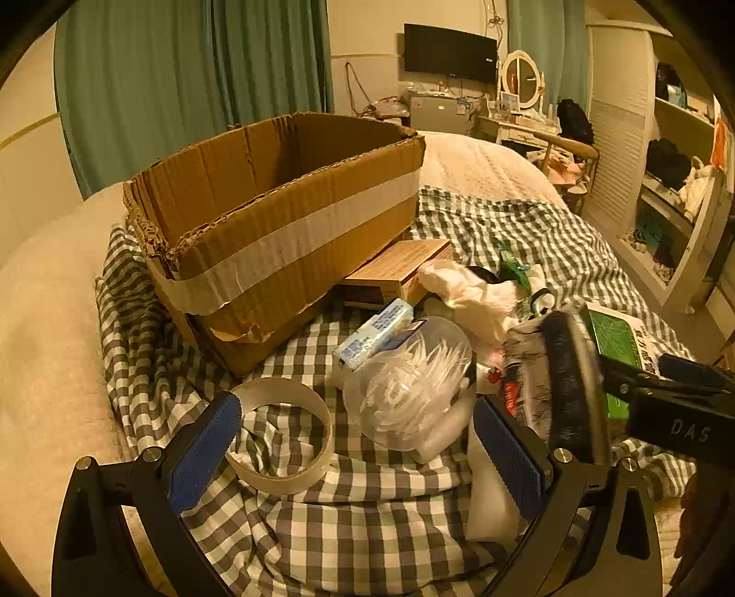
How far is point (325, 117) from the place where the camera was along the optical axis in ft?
1.002

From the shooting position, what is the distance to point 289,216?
16.6 centimetres

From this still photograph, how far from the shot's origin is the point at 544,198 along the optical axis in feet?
1.316

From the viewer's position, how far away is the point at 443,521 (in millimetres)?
137

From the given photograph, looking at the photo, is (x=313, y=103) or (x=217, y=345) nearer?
(x=217, y=345)

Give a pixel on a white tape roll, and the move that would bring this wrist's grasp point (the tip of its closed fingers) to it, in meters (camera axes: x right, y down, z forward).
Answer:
(280, 436), offset (-0.055, 0.054, 0.056)

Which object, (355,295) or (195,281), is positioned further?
(355,295)

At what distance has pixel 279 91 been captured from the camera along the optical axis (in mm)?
1654

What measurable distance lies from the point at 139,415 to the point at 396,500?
0.627ft

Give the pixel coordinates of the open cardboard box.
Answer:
[276,216]

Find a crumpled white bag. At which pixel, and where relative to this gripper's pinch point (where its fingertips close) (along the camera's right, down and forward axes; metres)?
(469, 290), offset (0.090, -0.055, 0.082)

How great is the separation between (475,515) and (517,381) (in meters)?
0.088

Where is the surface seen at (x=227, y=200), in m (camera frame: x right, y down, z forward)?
(-0.179, -0.158, 0.340)

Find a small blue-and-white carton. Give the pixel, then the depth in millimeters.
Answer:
(372, 333), 196 millimeters

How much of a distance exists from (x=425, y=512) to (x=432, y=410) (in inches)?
2.72

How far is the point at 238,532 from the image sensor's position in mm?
126

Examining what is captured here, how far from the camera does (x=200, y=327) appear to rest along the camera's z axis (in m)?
0.164

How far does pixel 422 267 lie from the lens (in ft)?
0.761

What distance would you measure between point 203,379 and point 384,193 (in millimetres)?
225

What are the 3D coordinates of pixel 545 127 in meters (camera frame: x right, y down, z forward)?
(1.450, -1.433, 1.441)

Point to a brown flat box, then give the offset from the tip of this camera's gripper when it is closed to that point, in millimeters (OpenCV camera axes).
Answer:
(400, 267), offset (39, -77, 118)

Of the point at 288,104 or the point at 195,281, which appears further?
the point at 288,104
